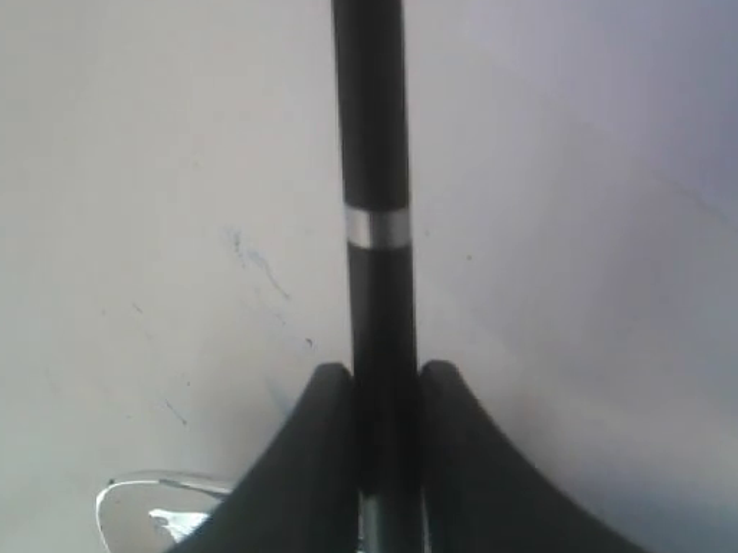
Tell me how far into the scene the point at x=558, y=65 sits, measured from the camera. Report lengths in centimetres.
11.6cm.
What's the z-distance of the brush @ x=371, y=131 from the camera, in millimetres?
89mm.
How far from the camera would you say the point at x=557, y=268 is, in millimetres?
128mm.
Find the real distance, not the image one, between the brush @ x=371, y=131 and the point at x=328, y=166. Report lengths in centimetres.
7.4cm.
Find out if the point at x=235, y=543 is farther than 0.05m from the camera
Yes.
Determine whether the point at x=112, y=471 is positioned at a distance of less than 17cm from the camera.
No.
